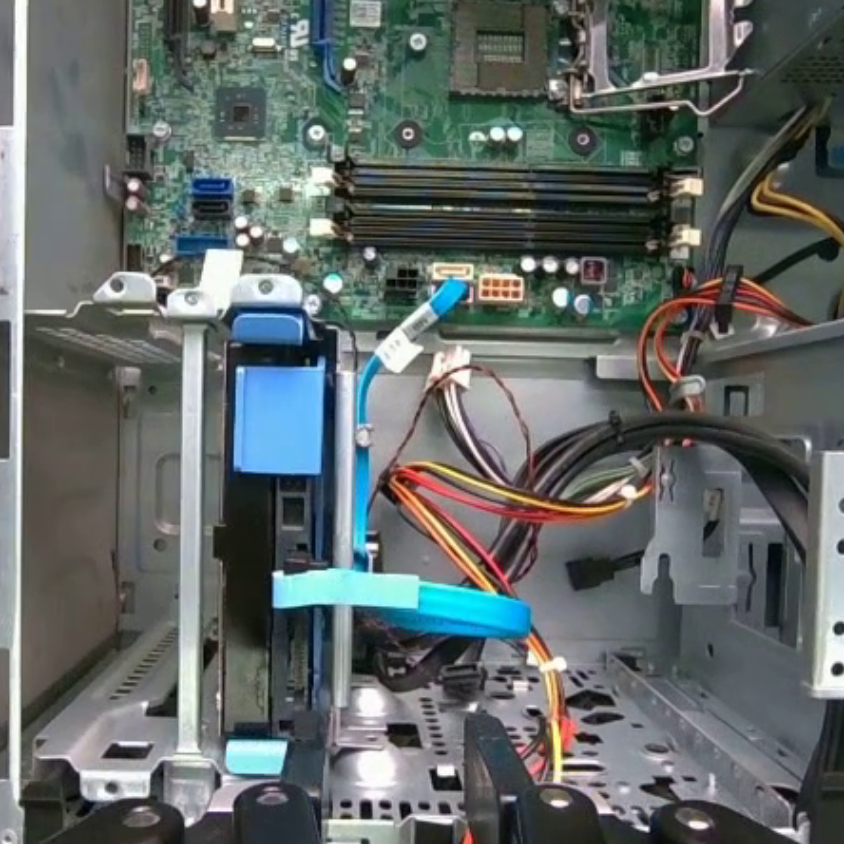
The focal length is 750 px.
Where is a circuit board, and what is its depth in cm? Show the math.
Position in the image: (255, 128)
Edges: (131, 155), (697, 163)
Size in the image = √((697 - 131)² + (163 - 155)²) = 566 px
Actual size ≈ 24.0 cm
Distance from the camera = focal length × actual size / size in the image = 750 × 24.0 / 566 = 31.8 cm
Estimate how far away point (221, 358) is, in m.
0.193
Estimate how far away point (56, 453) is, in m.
0.260
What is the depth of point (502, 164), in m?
0.315
